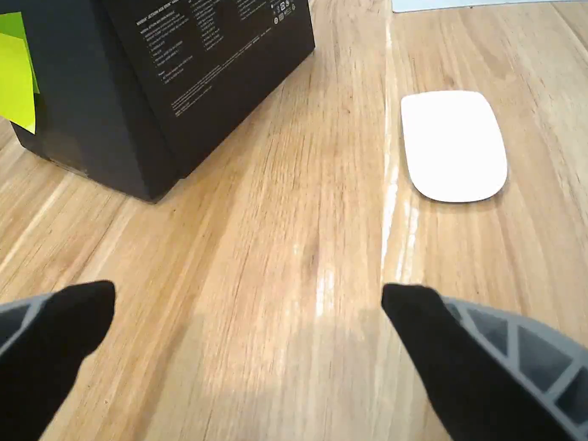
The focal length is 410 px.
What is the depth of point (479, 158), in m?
0.24
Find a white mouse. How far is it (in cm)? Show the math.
Location: (453, 144)
Endpoints: (405, 153), (502, 139)
Size in pixels = √((502 − 405)² + (153 − 139)²) = 98 px
Real size ≈ 6.0 cm
Distance from the camera = focal length × real size / size in pixels = 410 × 6.0 / 98 = 25.1 cm
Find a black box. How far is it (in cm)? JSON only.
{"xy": [162, 32], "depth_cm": 25.7}
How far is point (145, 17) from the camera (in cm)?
24.4
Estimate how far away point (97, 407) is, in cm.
19.1
